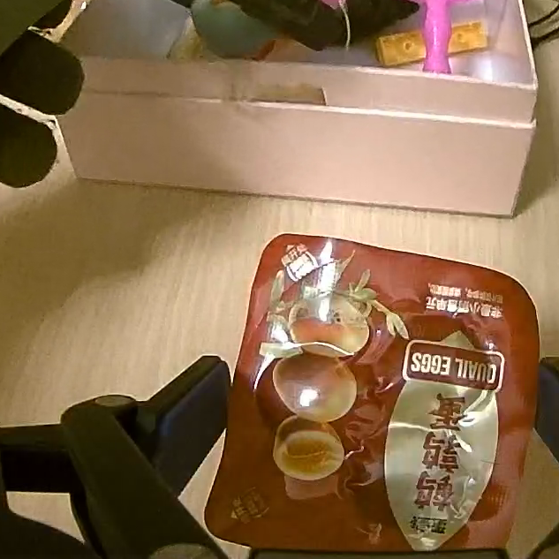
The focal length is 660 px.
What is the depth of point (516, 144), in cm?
25.2
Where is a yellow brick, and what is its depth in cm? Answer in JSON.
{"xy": [400, 49], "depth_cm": 33.8}
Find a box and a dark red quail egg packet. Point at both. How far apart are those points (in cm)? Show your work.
Box: at (299, 147), depth ≈ 26.0 cm
Dark red quail egg packet: at (379, 394), depth ≈ 12.1 cm
Difference in the image plane ≈ 7.0 cm
Depth difference = 26.0 - 12.1 = 13.9 cm
Distance = √(difference in the image plane² + depth difference²) = √(7.0² + 13.9²) = 15.6 cm
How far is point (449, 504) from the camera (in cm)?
11.4
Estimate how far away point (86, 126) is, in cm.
25.8
